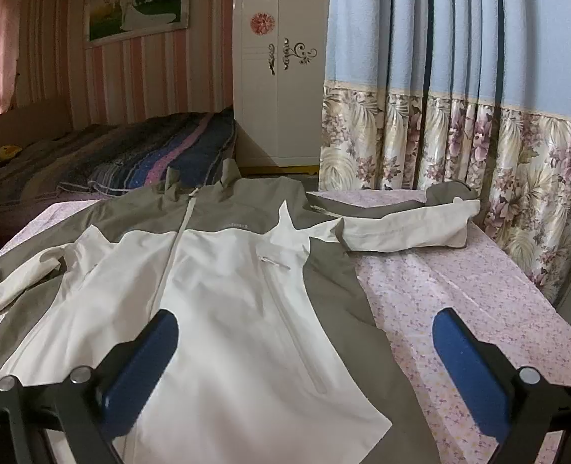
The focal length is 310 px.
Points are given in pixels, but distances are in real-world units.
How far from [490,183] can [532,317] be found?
18.21 inches

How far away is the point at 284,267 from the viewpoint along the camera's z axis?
423 mm

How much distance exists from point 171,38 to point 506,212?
3.321m

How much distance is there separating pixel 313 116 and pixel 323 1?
106.6 centimetres

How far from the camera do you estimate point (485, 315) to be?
1.052 ft

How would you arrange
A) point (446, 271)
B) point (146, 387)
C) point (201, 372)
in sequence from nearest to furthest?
1. point (146, 387)
2. point (201, 372)
3. point (446, 271)

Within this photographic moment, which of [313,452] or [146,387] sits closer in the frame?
[146,387]

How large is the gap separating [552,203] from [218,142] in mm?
1808

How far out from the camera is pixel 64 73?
8.673 feet

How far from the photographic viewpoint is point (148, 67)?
2.770 meters

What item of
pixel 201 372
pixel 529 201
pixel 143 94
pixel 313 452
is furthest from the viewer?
pixel 143 94

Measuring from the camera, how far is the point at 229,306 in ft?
1.097

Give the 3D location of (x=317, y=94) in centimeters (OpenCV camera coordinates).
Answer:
(26.8, -119.4, 250.4)

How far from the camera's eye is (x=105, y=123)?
119.32 inches

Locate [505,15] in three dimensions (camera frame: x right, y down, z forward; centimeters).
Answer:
(51.0, -50.6, 45.2)

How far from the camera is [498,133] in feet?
1.978

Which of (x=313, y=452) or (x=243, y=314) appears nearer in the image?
(x=313, y=452)

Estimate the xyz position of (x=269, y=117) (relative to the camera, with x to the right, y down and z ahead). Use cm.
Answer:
(-14.8, -100.5, 259.5)

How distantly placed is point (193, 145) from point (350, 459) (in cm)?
192.8

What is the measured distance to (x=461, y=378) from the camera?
3.15 inches

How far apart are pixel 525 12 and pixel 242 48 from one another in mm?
2335

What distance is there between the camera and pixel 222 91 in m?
2.972
